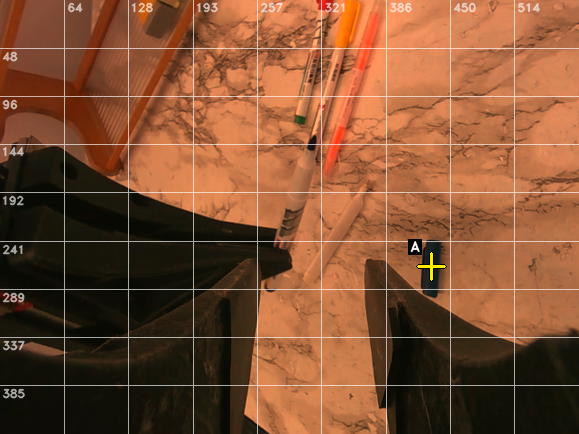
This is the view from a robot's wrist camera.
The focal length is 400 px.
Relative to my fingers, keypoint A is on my right.
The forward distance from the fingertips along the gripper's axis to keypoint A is 77 millimetres.
